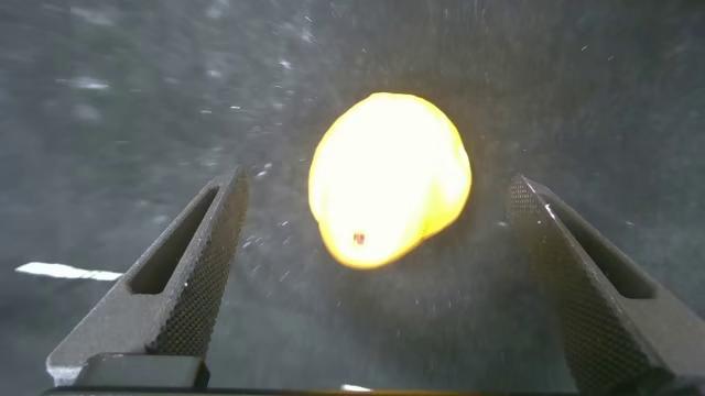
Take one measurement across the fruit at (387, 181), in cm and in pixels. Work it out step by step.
Actual size ~ 5.9 cm
Edge pixels: (342, 114), (425, 237)
Size in pixels = sqrt((425 - 342)**2 + (237 - 114)**2) = 148 px
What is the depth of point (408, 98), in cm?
14.4
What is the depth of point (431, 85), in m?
0.176
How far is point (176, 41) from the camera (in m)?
0.182
